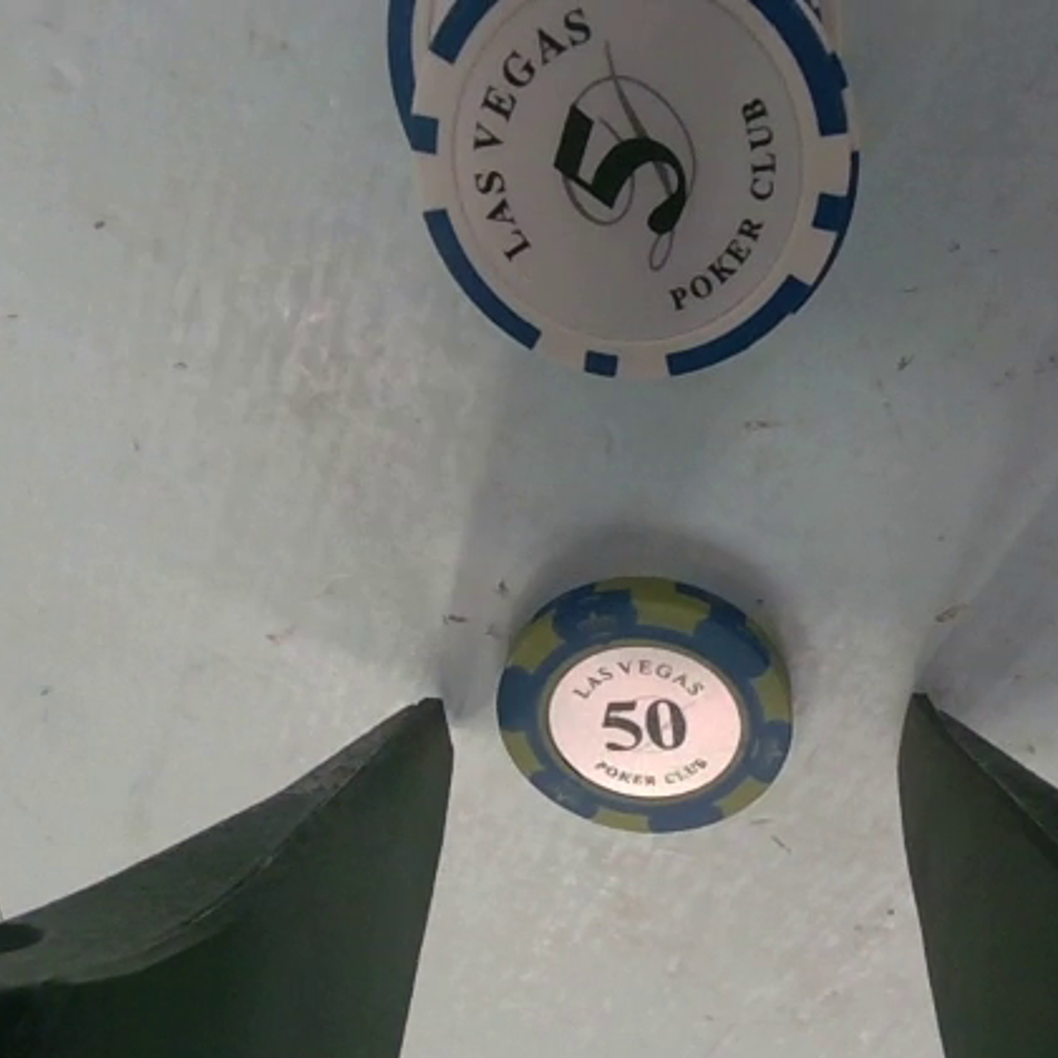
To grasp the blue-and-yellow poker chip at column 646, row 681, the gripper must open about 3.9cm.
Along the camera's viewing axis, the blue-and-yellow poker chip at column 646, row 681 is 14.1cm out.
